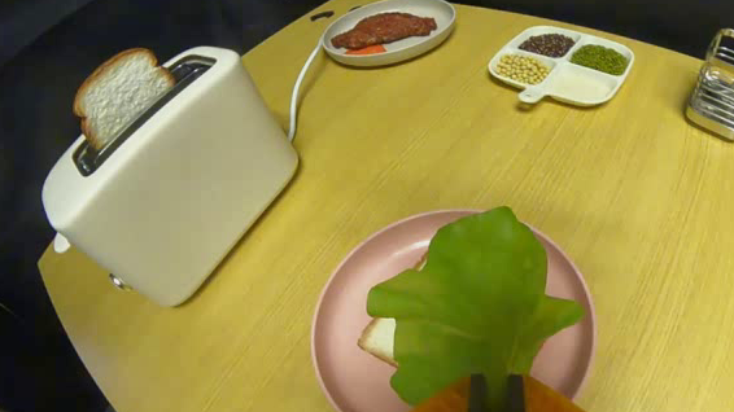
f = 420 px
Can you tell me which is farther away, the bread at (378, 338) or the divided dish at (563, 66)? the divided dish
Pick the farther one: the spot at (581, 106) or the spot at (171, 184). the spot at (581, 106)
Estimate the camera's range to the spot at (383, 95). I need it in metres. approximately 0.508 m
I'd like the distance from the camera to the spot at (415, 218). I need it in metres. approximately 0.329 m
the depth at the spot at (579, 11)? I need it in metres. approximately 0.528 m
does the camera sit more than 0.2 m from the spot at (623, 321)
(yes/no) yes
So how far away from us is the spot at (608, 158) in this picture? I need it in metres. approximately 0.348 m
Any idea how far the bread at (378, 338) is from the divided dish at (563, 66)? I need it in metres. approximately 0.394 m
